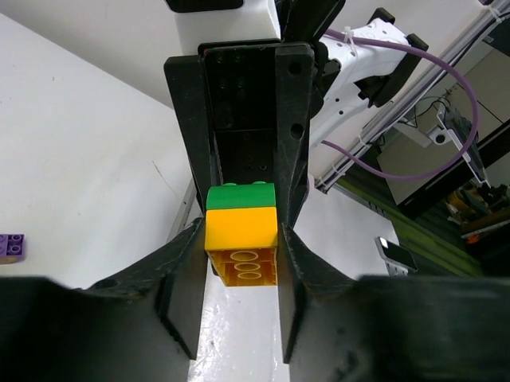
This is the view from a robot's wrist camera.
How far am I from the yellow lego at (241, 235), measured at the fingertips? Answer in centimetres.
1.4 centimetres
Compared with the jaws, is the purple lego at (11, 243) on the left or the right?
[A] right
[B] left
B
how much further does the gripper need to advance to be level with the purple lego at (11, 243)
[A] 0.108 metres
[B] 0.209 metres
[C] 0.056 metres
A
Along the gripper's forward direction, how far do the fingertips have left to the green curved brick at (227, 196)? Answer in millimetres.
10 millimetres
